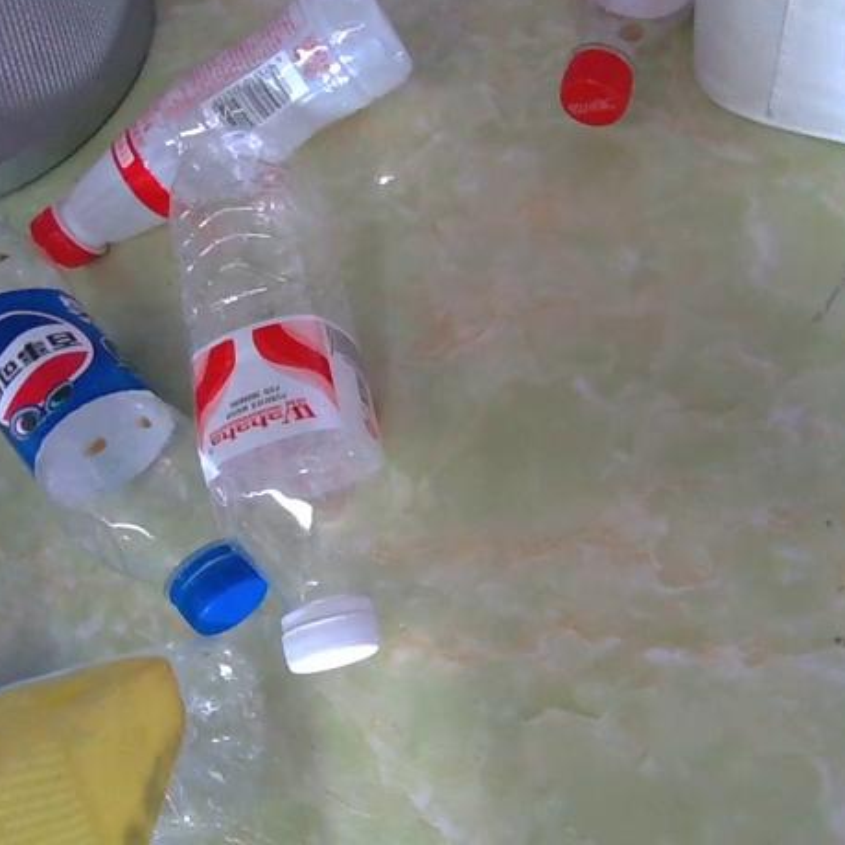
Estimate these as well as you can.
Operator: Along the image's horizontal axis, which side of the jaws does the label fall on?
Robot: left
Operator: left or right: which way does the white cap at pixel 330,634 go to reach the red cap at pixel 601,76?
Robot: right
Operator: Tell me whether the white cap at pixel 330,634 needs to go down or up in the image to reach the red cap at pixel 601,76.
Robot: up
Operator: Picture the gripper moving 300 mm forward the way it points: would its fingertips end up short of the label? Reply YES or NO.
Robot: NO
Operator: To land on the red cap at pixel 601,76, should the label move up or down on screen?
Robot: up
